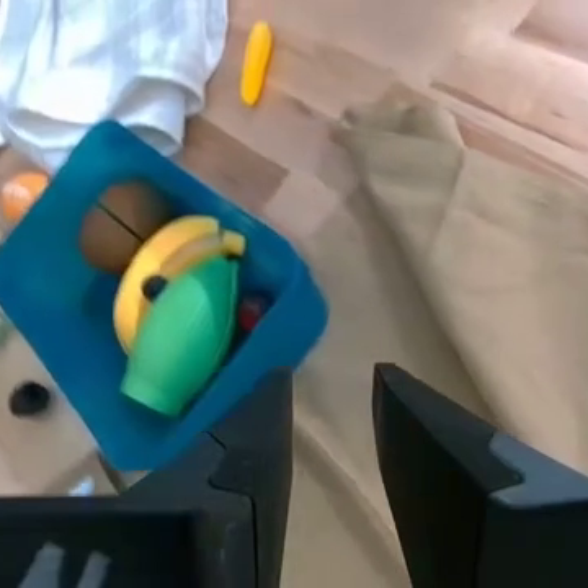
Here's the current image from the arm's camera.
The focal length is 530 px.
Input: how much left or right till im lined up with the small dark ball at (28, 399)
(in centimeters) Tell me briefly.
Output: 18.0 cm left, approximately.
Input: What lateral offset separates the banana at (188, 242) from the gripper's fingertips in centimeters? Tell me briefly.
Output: Something like 6.9 cm left.
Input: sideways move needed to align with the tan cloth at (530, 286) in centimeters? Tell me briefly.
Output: 10.5 cm right to line up with the tan cloth.
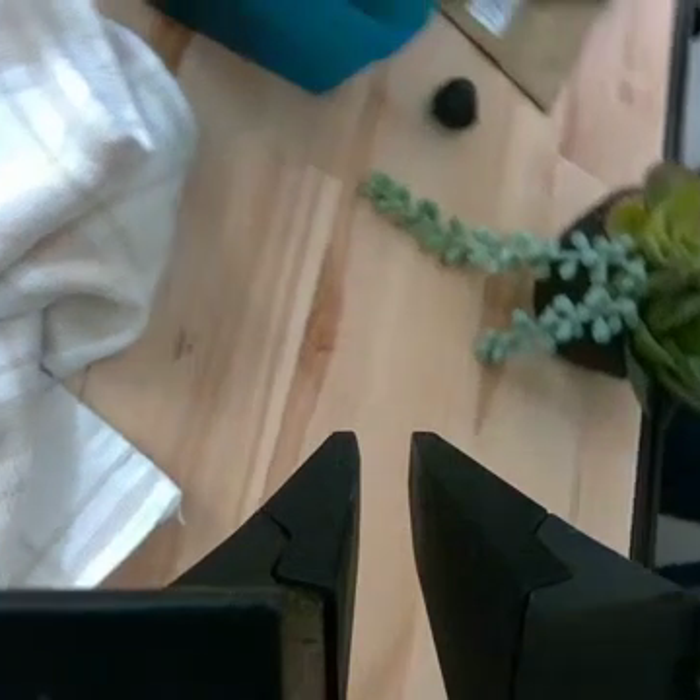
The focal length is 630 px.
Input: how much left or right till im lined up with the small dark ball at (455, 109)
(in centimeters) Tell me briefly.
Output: 5.2 cm right, approximately.
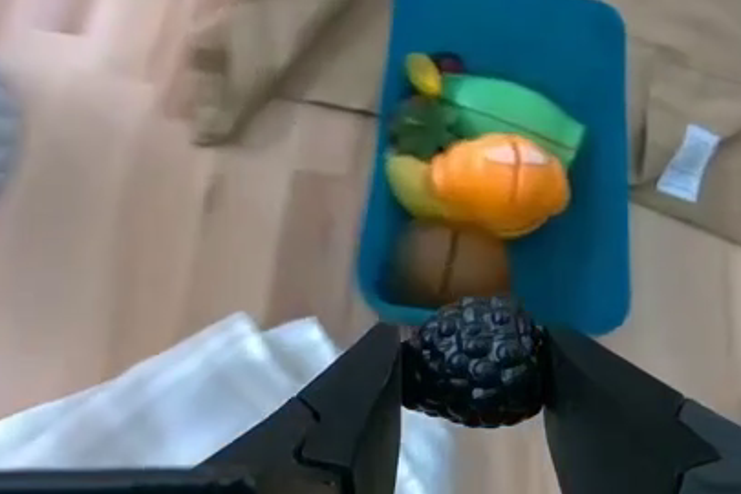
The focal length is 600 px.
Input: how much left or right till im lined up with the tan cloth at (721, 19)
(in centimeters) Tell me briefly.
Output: 20.1 cm right, approximately.
